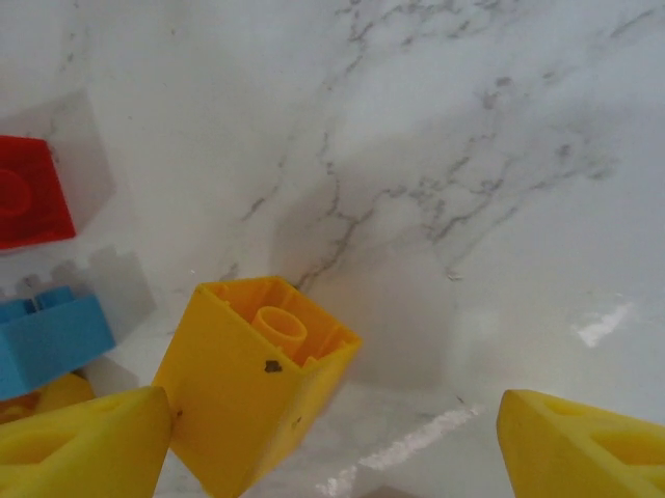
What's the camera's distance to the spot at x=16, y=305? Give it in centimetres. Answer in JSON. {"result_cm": 11.1}
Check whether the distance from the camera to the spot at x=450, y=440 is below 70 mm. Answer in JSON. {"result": false}
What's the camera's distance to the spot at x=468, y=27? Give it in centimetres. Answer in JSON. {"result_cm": 9.8}
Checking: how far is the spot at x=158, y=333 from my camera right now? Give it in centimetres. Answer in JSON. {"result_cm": 12.9}
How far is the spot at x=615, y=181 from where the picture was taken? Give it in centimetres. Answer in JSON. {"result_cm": 9.6}
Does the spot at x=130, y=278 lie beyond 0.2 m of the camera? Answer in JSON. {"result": false}
